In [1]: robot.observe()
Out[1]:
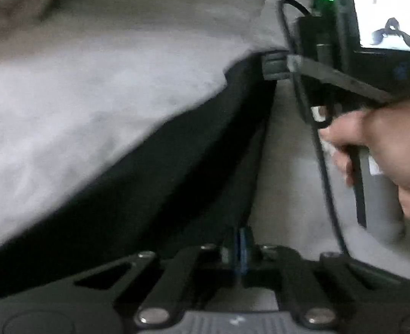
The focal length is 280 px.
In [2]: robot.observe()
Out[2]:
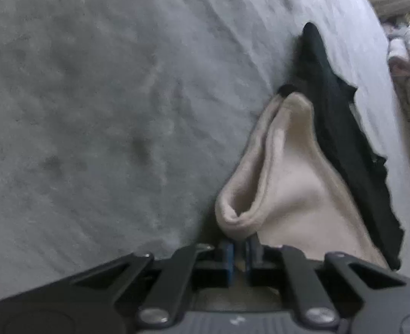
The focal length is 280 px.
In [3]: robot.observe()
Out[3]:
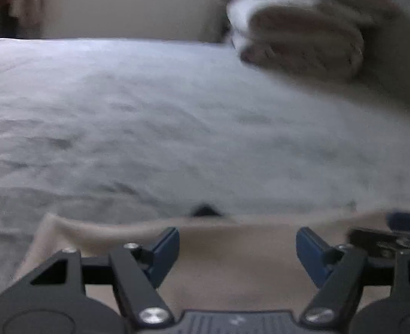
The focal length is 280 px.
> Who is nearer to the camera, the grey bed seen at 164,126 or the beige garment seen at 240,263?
beige garment
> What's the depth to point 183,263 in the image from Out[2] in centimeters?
9.1
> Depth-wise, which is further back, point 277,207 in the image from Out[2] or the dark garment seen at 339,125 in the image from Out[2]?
dark garment seen at 339,125 in the image from Out[2]
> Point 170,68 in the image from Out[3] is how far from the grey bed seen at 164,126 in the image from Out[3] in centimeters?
41.6
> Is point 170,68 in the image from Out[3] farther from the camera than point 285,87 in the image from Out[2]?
Yes
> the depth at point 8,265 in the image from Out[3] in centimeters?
16.0
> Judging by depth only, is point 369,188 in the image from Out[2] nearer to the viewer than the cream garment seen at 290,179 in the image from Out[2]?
No
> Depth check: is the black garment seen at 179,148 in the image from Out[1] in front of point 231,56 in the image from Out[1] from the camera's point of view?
Yes
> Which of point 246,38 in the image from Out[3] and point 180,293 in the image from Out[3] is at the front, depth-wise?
point 180,293 in the image from Out[3]
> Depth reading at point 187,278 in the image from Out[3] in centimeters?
17.9
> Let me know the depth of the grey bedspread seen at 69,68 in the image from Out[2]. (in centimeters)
11.5
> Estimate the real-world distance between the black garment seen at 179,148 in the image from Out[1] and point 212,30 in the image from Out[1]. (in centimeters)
26.5
